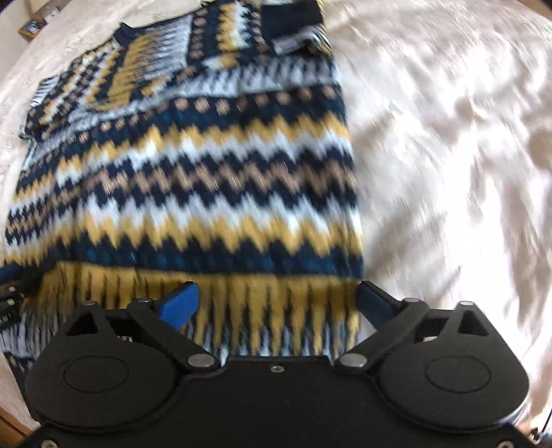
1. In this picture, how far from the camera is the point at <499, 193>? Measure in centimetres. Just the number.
13.5
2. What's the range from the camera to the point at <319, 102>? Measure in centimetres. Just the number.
15.7
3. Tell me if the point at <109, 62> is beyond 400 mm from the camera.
no
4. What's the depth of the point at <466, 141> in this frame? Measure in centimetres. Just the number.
15.0
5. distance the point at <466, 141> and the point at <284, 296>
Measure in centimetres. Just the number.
17.3
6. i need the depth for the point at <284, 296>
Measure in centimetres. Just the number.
13.0
